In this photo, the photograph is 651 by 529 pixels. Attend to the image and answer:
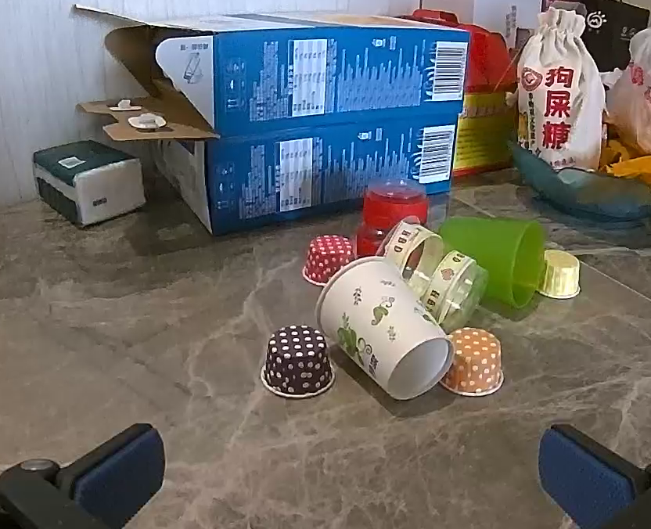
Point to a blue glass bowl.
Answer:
(594, 195)

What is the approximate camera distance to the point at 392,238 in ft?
1.43

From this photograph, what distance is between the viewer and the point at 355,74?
57.4 centimetres

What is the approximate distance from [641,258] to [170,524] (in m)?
0.53

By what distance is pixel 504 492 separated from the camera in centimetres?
30.0

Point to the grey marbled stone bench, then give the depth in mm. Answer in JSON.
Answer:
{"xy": [116, 336], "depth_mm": 429}

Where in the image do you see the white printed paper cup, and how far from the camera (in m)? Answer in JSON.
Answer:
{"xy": [386, 328], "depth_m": 0.356}

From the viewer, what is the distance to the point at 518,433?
0.34 m

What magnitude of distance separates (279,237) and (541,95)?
1.081 ft

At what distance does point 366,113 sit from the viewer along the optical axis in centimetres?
60.2

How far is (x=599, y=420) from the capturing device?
0.35 metres

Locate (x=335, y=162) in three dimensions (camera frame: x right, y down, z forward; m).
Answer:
(0.010, -0.108, 0.612)

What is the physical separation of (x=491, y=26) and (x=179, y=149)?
1.716 ft

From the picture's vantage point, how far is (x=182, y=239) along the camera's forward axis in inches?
22.84

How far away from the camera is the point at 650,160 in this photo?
1.888ft

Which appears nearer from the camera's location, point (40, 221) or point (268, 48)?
point (268, 48)

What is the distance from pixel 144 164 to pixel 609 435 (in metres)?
0.62

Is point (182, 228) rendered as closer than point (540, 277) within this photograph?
No

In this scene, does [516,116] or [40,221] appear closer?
[40,221]

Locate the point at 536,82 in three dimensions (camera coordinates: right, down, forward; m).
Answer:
(0.235, -0.208, 0.606)
